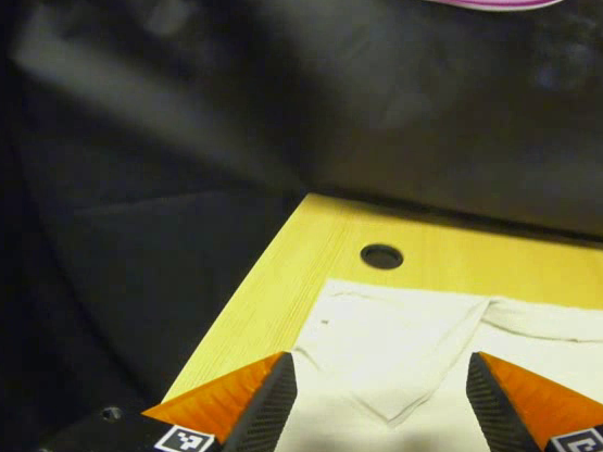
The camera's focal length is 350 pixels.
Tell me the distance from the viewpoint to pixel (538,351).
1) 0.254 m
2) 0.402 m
1)
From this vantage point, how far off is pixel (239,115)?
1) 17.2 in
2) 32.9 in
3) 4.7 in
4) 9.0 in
1)
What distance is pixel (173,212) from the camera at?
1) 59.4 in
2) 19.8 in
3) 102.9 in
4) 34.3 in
2)
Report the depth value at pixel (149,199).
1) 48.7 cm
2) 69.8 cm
1)
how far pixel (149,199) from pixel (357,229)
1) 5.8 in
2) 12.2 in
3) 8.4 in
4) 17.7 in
2)
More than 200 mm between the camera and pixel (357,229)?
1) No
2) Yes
2)
